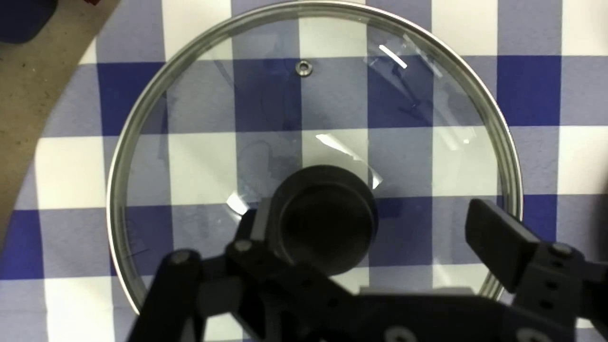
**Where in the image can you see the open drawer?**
Not in view

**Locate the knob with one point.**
[325, 223]

